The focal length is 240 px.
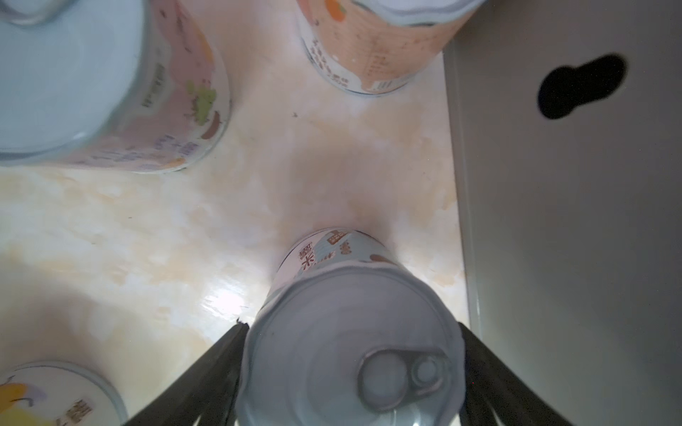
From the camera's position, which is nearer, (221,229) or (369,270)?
(369,270)

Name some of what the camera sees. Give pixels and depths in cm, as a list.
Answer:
- short pale-blue can (351,350): 6.5 cm

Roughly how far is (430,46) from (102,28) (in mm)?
100

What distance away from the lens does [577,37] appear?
6.8 cm

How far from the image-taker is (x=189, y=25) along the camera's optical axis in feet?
0.274

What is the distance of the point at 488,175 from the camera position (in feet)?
0.365

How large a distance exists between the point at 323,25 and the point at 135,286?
5.82 inches

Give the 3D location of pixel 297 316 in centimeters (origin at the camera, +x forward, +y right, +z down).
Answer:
(6.7, -1.3, 3.0)

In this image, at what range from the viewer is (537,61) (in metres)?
0.081

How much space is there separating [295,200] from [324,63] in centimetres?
6.5

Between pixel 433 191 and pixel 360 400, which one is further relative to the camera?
pixel 433 191

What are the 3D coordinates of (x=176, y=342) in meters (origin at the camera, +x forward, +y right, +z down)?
(0.128, -0.091, 0.070)

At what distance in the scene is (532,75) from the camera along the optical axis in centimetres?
8.3

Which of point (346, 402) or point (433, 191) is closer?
point (346, 402)

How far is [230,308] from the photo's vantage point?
0.427 feet

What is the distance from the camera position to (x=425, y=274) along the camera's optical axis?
0.142m

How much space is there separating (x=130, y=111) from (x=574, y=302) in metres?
0.149

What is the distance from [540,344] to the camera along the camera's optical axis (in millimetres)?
96
